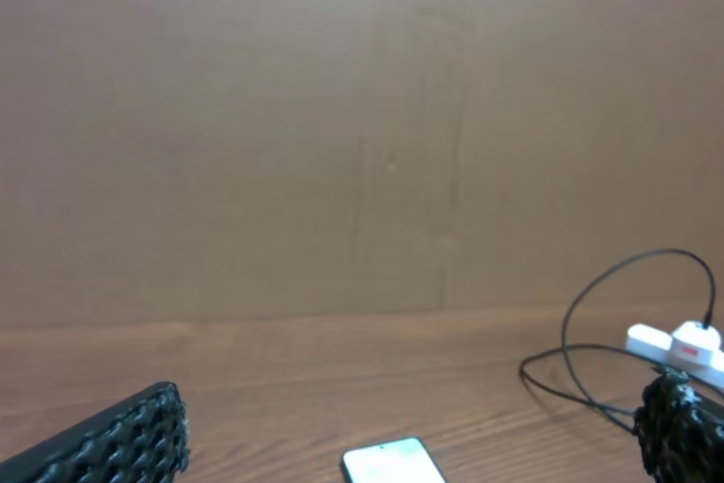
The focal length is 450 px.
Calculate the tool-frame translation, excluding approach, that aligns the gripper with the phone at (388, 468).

0.9 centimetres left, 25.9 centimetres down

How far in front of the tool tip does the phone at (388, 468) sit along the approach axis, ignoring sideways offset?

18.4 centimetres

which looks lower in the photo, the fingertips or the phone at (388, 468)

the phone at (388, 468)

